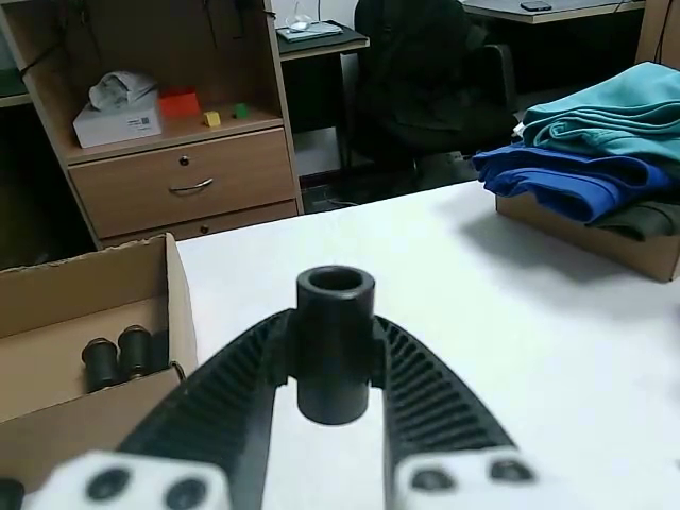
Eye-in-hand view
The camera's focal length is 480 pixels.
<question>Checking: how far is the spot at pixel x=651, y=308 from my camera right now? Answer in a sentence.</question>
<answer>The spot at pixel x=651, y=308 sits about 0.29 m away.</answer>
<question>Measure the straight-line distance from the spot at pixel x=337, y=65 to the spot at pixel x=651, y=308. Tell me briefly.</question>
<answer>roughly 1.36 m</answer>
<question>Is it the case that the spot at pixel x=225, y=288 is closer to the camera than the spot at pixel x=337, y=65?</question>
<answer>Yep</answer>
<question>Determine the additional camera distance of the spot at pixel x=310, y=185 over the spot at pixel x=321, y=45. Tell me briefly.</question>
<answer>About 0.49 m.</answer>
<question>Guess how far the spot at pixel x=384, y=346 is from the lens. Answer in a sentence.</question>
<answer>The spot at pixel x=384, y=346 sits about 0.12 m away.</answer>
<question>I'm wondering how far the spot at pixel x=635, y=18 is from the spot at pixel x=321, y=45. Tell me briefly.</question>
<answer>Estimated: 0.95 m.</answer>
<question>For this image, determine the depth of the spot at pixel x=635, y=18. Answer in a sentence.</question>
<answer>It's about 1.43 m away.</answer>
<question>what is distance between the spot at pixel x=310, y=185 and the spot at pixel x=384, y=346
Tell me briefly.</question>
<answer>~1.69 m</answer>
